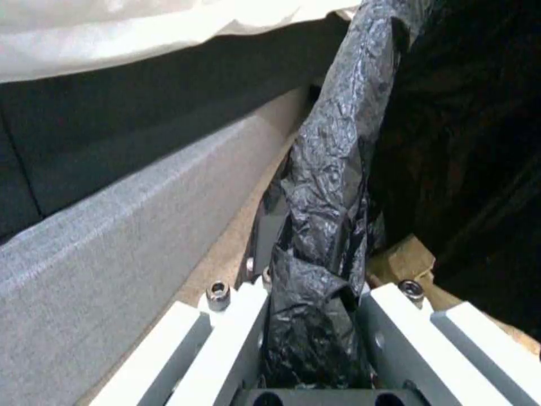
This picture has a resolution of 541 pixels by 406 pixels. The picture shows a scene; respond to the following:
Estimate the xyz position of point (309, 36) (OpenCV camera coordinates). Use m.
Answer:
(0.071, -0.249, 0.540)

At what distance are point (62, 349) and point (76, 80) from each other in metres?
0.22

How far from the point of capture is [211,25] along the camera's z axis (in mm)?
301

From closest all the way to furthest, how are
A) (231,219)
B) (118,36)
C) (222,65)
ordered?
(118,36), (222,65), (231,219)

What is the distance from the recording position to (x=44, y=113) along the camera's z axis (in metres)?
0.24

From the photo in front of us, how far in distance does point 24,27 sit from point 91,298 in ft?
0.71

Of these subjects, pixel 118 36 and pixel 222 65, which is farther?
pixel 222 65

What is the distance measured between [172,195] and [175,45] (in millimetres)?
154

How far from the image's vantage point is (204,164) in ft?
1.40

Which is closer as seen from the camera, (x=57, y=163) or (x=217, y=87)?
(x=57, y=163)

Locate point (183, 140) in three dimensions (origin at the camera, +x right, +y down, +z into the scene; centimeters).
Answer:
(-12.5, -6.9, 38.9)

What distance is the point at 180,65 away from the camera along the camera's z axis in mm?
328

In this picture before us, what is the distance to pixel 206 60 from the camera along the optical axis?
0.36 m

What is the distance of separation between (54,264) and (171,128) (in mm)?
171

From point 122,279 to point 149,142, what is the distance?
0.430ft

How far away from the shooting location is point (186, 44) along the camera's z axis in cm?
29.1

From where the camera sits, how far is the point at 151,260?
0.38 metres

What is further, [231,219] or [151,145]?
[231,219]

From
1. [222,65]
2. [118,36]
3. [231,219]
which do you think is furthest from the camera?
[231,219]

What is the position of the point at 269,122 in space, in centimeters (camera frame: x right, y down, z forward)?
(-0.7, -14.0, 62.3)

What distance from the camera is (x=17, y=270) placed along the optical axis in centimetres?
24.5

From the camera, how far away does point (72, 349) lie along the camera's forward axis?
1.018ft
